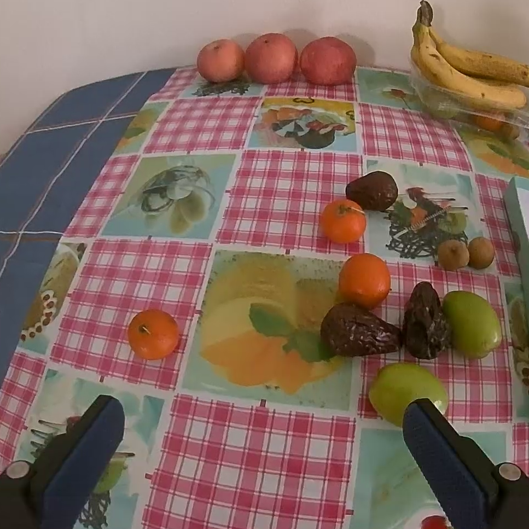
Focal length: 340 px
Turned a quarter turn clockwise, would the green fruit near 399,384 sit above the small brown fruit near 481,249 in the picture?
yes

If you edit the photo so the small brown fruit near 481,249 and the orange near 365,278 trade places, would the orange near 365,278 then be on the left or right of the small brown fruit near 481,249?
right

